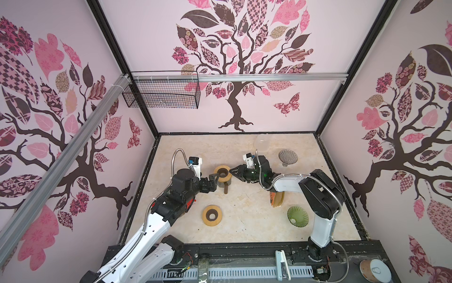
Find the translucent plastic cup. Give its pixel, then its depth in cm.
(262, 141), 115.3 cm
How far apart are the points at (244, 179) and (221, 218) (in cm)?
22.8
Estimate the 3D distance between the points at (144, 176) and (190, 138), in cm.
38.0
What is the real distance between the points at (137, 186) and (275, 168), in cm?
83.9
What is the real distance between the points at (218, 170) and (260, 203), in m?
0.280
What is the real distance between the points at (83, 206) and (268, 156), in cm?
94.4
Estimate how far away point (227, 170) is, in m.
0.911
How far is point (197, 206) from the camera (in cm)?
90.3
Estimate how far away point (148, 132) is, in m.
1.173
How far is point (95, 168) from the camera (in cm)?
70.8
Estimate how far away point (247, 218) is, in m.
0.862
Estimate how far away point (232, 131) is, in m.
1.256
